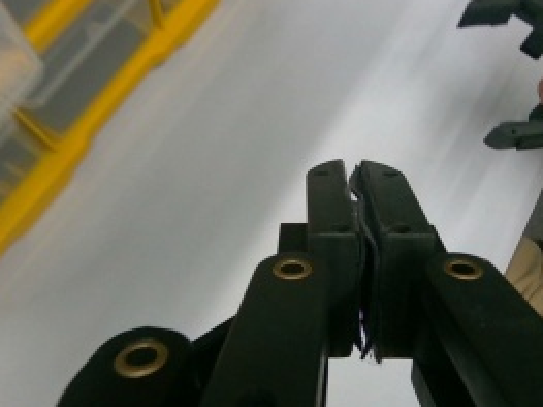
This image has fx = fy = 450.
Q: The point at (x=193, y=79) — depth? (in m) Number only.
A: 0.379
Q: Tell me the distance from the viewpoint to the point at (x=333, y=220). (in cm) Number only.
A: 8.9
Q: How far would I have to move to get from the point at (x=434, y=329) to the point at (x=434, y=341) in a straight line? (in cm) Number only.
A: 0.3
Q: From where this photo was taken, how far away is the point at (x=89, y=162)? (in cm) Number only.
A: 35.5
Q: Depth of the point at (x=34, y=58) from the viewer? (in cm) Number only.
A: 25.2
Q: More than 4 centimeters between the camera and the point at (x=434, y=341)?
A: Yes.
